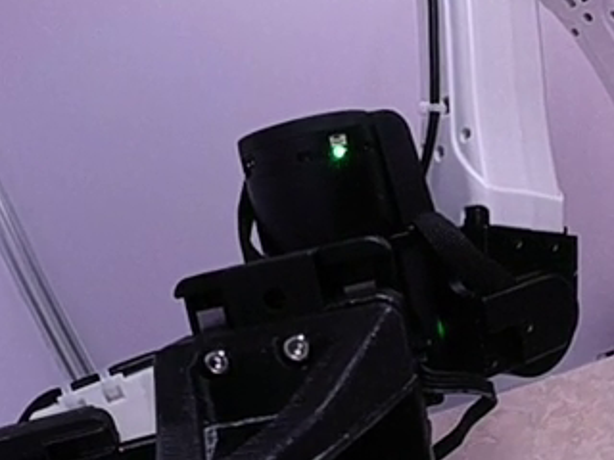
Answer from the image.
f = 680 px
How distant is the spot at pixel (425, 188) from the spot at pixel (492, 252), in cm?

3.9 cm

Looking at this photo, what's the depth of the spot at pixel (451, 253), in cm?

26.6 cm

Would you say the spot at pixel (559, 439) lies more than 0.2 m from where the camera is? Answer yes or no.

yes

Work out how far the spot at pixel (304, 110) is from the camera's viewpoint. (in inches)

28.5 in

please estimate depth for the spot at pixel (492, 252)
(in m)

0.278 m

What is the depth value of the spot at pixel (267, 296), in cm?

18.8 cm

